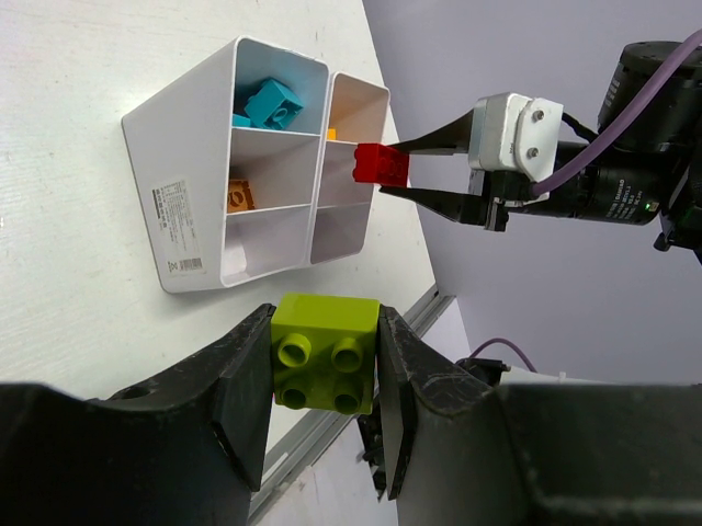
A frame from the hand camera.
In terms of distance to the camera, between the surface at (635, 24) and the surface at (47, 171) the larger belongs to the surface at (635, 24).
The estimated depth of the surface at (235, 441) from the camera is 0.09 meters.
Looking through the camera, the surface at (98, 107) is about 0.31 meters away.
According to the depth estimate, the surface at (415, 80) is 0.73 meters from the camera.
